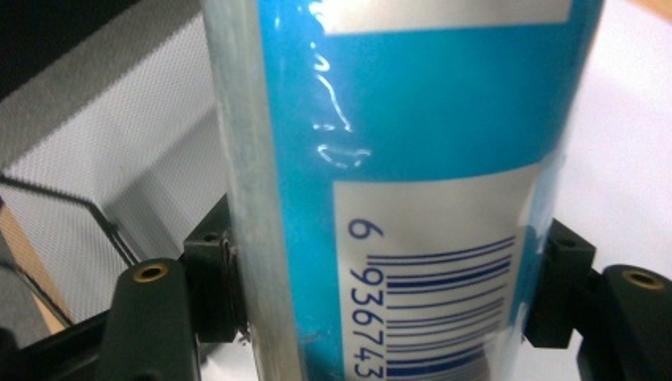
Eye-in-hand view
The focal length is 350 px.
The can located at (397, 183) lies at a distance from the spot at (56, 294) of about 33.3 centimetres.
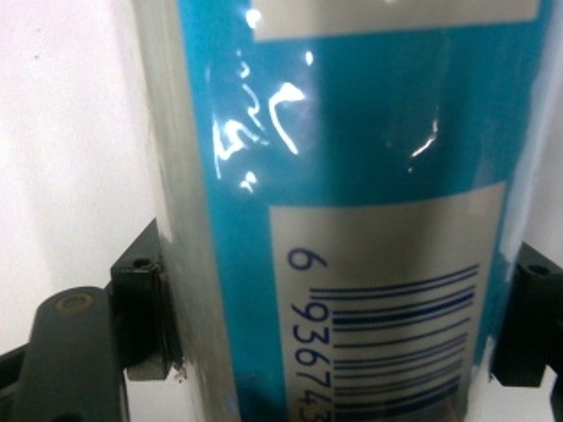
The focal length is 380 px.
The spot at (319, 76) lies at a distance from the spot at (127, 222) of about 11.1 centimetres.
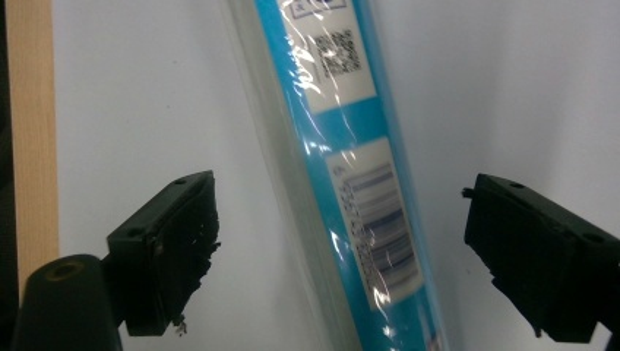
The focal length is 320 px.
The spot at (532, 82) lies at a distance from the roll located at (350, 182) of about 12.8 centimetres.
